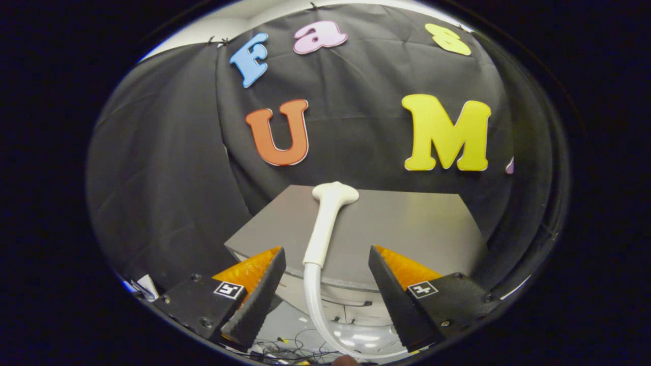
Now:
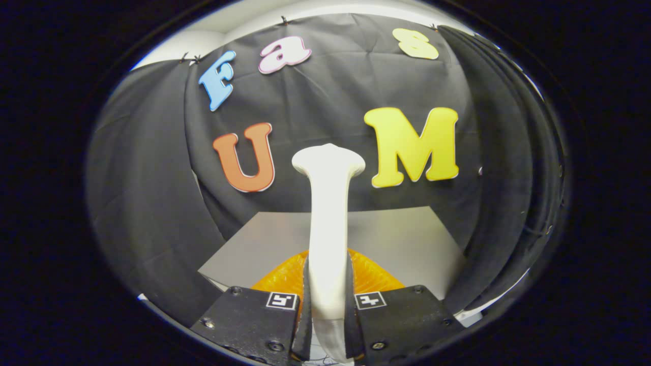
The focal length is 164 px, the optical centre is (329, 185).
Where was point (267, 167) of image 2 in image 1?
[301, 142]
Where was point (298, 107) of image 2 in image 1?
[336, 86]
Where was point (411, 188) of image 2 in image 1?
[442, 175]
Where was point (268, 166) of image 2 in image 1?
[302, 141]
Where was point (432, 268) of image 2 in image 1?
[457, 254]
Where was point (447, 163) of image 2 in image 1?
[478, 155]
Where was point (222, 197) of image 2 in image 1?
[252, 171]
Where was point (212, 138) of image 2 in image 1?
[245, 112]
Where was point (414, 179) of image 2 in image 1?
[445, 166]
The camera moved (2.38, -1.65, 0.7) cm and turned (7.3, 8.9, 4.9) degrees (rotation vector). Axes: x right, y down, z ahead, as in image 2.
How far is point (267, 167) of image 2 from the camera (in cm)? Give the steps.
Same point in image 1: (301, 142)
Lens distortion: too large to triangulate
Depth by eye: about 55.8 cm
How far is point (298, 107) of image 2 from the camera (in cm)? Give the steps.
Same point in image 1: (336, 86)
Lens distortion: too large to triangulate
Depth by eye: about 48.3 cm
